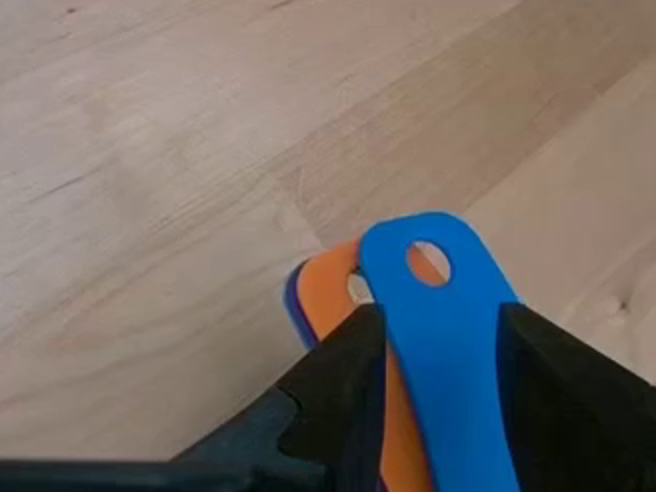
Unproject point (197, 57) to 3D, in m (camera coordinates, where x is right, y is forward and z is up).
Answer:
(-0.035, 0.176, 0.051)

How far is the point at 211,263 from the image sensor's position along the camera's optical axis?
0.552 feet

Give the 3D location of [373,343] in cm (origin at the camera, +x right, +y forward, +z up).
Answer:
(0.6, 8.9, -1.3)

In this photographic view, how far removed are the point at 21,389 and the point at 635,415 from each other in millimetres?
129

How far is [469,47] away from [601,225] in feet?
0.27

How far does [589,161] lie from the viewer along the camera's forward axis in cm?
23.5

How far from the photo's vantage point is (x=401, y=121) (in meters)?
0.20

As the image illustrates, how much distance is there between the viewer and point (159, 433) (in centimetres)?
15.7

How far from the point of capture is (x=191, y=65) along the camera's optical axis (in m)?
0.17

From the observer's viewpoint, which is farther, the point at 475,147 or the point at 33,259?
the point at 475,147

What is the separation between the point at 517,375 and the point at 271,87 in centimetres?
12.0

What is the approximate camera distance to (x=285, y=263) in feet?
0.58

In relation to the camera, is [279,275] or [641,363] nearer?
[279,275]

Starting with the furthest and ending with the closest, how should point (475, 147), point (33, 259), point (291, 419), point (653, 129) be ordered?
point (653, 129), point (475, 147), point (33, 259), point (291, 419)

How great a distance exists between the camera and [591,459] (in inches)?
2.65

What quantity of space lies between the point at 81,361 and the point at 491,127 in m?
0.14

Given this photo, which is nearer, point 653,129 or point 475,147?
point 475,147

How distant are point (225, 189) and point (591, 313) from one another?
13.5 centimetres

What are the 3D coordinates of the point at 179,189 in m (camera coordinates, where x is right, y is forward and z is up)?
(-0.038, 0.168, 0.015)

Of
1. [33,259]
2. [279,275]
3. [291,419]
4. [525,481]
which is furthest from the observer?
[279,275]

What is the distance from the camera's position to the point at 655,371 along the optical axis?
231 millimetres

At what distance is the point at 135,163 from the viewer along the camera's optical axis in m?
0.16

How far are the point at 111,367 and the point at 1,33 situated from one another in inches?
3.27
